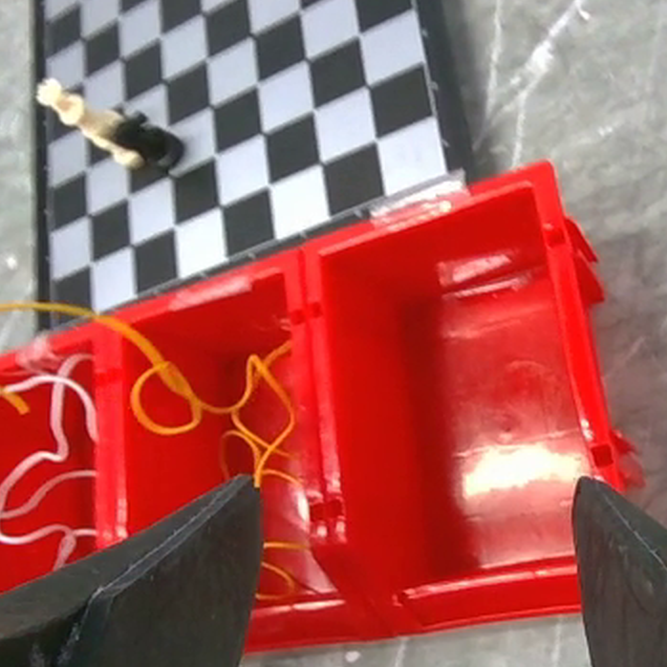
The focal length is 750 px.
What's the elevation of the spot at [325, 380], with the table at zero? About 8 centimetres
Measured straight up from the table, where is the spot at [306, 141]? About 2 centimetres
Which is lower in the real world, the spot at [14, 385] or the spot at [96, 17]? The spot at [96, 17]
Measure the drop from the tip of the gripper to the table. About 21 centimetres
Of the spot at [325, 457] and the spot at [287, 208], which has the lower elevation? The spot at [287, 208]
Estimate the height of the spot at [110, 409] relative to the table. About 8 centimetres
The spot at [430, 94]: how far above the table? About 2 centimetres
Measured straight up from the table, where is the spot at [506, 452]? About 0 centimetres
